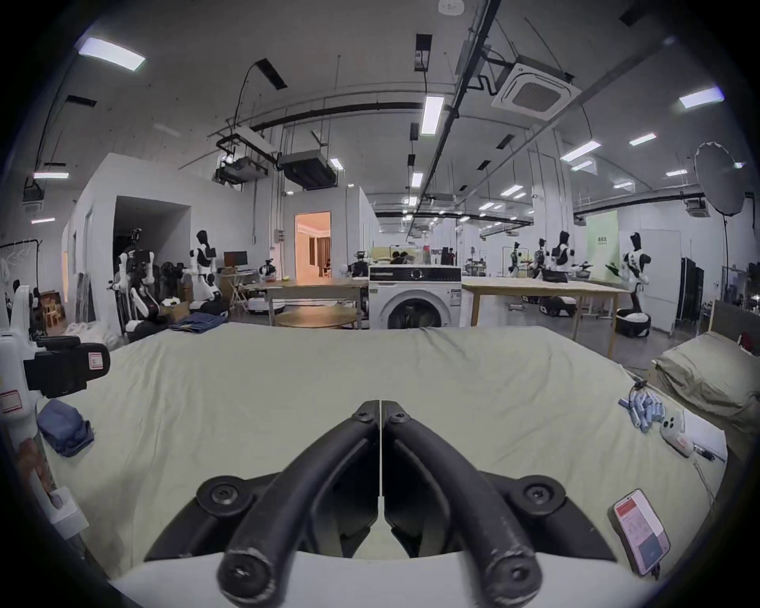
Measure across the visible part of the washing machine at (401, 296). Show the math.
True size ≈ 57.9 cm
Endpoints: (368, 296), (461, 296)
Apparent size = 461 - 368 = 93 px
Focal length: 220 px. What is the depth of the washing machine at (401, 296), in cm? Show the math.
Distance from the camera = focal length * true size / apparent size = 220 * 57.9 / 93 = 137.0 cm
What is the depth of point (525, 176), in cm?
583.6
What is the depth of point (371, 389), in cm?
50.6
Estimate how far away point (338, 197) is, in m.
5.921
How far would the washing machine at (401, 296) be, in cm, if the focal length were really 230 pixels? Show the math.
Distance from the camera = focal length * true size / apparent size = 230 * 57.9 / 93 = 143.2 cm
